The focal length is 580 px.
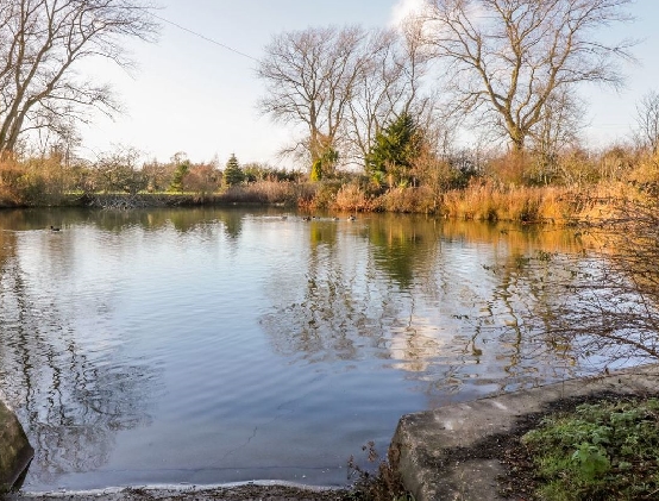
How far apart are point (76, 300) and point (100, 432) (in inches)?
191

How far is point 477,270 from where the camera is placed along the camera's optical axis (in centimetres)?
1229

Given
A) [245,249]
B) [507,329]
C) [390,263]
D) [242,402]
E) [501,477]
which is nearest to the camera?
[501,477]

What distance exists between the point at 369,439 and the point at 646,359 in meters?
3.54

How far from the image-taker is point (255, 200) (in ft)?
126

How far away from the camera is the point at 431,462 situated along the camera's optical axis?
3646 mm

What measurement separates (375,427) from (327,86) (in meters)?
34.7

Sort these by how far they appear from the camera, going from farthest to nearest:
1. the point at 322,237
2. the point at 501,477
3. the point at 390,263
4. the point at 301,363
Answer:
the point at 322,237 → the point at 390,263 → the point at 301,363 → the point at 501,477

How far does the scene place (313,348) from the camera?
23.1 ft

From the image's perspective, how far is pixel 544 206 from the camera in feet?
72.6

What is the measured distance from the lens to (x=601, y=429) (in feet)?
11.8

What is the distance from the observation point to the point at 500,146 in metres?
29.4

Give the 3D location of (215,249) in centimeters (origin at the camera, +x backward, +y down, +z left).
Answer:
(-1549, -5, 309)

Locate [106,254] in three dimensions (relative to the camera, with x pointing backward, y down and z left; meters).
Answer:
(-14.11, 0.08, 5.57)

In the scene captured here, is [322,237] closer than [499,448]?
No

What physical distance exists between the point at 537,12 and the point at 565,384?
2696 centimetres

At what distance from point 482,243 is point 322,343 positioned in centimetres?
1081

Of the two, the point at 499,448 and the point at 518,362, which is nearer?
the point at 499,448

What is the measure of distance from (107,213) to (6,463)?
27.0 metres

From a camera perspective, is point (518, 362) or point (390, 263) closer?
point (518, 362)

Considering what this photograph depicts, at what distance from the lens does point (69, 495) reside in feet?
12.2

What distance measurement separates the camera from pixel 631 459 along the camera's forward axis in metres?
3.36

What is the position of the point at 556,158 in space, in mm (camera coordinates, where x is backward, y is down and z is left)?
(-26425, -4179, -10200)
